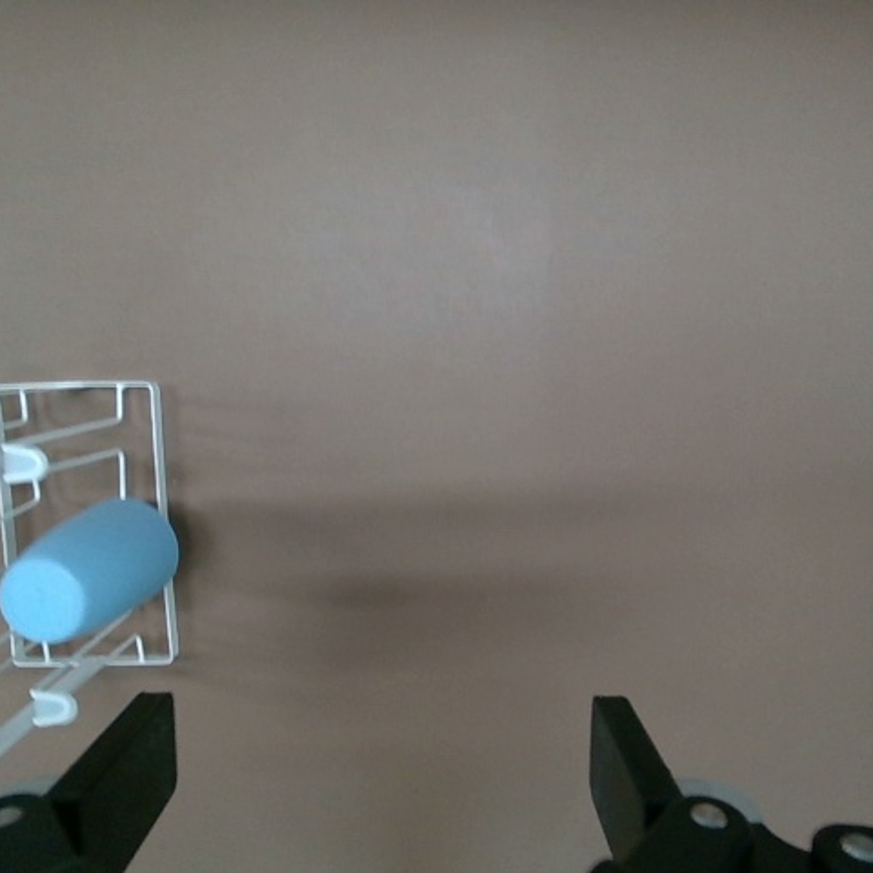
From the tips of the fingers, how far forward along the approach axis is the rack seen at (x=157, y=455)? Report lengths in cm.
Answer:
39.6 cm
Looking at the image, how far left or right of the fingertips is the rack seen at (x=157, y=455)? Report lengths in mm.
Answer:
Left: 208 mm
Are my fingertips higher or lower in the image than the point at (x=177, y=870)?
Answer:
Higher
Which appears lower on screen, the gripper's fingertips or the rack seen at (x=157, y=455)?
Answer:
The gripper's fingertips
